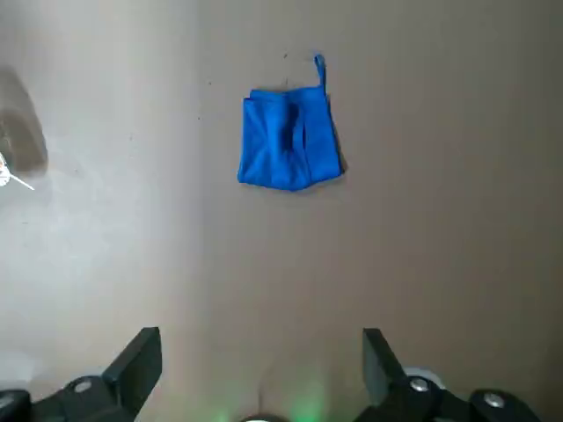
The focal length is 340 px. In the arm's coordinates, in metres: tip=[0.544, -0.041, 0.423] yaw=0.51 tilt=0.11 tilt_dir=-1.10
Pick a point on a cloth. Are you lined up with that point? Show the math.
Cloth: at (290, 151)
Where the gripper would land: (279, 189)
Gap right in the image ~ 0.018 m
Gap up in the image ~ 0.060 m
Image right, in the arm's axes = (cos(yaw), sin(yaw)) = (cos(0.51), sin(0.51)) = (0.873, 0.488)
Image up, in the arm's axes = (-sin(yaw), cos(yaw)) = (-0.488, 0.873)
Move = gap right * image right + gap up * image up = 0.018 * (0.873, 0.488) + 0.060 * (-0.488, 0.873) = (-0.014, 0.061) m
New position = tip + move = (0.544, -0.041) + (-0.014, 0.061) = (0.530, 0.020) m
Length of the move = sqrt((-0.014)**2 + 0.061**2) = 0.063 m
Lined up (within 0.02 m)? 0.063 >= 0.02, so no
